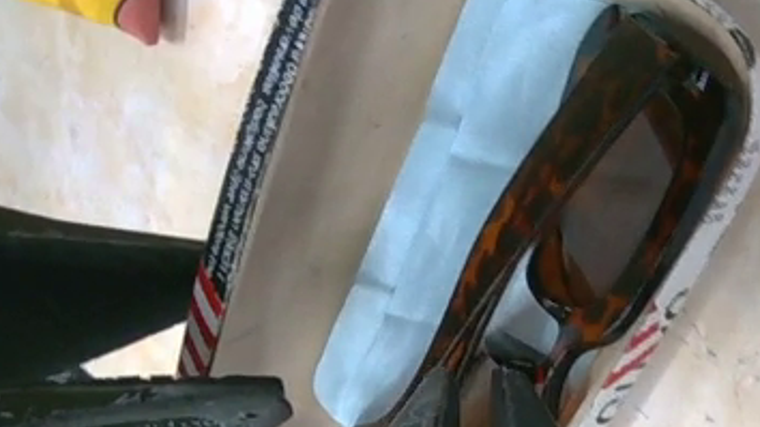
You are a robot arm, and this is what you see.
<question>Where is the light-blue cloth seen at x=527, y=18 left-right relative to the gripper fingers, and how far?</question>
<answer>right by 9 millimetres</answer>
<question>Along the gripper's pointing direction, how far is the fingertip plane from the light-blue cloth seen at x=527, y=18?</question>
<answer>about 57 millimetres</answer>
